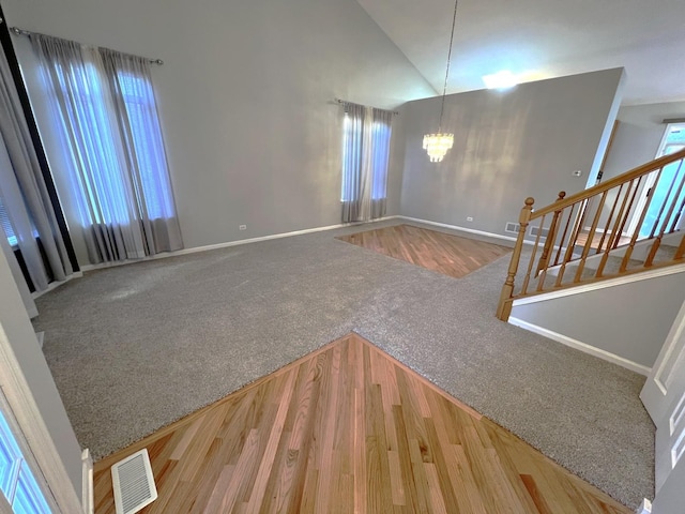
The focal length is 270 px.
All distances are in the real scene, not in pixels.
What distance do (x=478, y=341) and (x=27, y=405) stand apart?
8.27 feet

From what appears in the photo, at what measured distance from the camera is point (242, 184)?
4.26 meters

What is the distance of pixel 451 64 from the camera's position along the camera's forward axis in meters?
5.53

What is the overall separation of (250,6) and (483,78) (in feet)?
15.3

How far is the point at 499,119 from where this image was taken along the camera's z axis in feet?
16.5

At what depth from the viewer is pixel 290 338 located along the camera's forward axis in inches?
85.3

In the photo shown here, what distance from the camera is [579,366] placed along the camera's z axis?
1967mm

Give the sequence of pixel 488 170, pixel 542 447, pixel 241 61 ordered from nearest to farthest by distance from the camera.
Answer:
pixel 542 447 → pixel 241 61 → pixel 488 170

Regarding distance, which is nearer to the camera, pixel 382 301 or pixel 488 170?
pixel 382 301

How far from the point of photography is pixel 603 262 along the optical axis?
197cm

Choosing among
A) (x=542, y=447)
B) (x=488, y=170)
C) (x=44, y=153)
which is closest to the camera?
(x=542, y=447)

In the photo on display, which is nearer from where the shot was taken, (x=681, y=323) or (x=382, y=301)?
(x=681, y=323)

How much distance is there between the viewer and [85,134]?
2926 mm

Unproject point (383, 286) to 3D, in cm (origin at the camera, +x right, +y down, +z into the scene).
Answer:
(48, 34, 313)

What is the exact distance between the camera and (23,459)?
790mm

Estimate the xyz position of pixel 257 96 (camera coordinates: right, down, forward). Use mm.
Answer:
(-1300, -2444, 4094)

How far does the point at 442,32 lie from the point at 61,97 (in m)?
5.63

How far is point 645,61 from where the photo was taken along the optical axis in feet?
13.7

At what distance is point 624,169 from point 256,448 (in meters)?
8.56

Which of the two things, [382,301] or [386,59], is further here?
[386,59]

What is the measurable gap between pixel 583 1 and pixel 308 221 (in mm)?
4969

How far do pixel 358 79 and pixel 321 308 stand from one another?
475cm

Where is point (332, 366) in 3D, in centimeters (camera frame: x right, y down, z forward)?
(-7, 78, 189)
